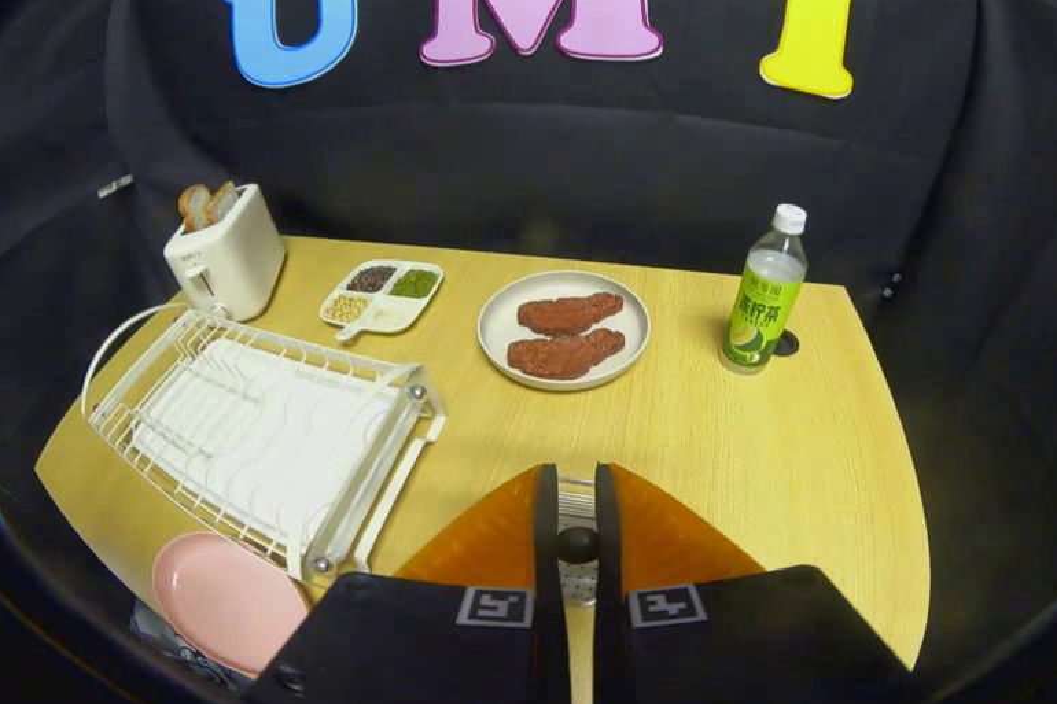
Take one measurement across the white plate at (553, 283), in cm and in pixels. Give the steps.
True size ≈ 19.8 cm
Edges: (478, 330), (648, 330)
Size in pixels = 648 - 478 = 170 px
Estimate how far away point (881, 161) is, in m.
0.59
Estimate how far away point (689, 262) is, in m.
0.76
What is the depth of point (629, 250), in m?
0.75
